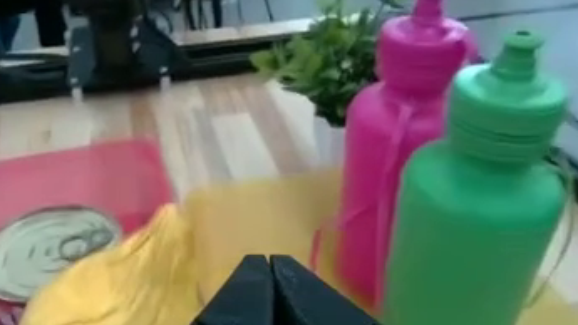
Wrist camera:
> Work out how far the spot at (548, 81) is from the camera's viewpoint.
24.8cm.
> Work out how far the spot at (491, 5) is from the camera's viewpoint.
359.4cm.
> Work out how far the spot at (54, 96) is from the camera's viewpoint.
63.7cm.
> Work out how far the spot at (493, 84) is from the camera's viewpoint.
24.4cm.
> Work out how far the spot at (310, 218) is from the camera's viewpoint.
41.1cm.
